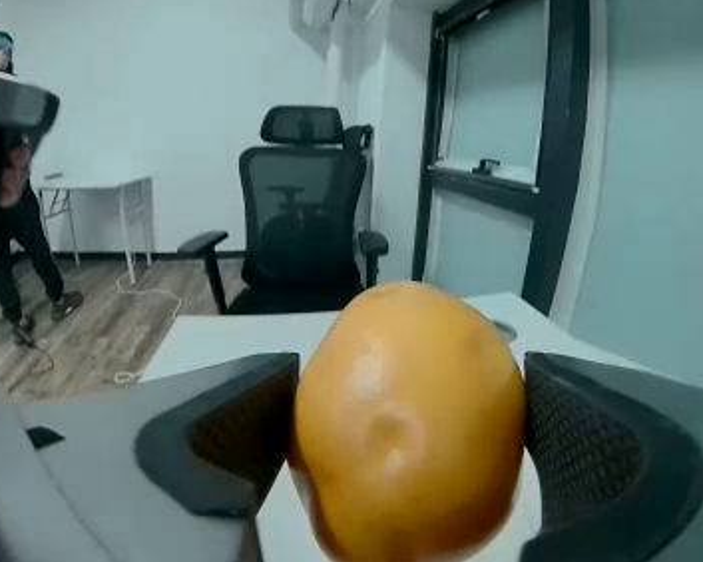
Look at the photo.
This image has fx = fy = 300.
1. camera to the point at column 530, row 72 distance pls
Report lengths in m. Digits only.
0.80
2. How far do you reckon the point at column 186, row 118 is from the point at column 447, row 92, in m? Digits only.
2.17
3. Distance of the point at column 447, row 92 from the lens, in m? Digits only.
1.37
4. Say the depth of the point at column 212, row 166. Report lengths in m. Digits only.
2.45
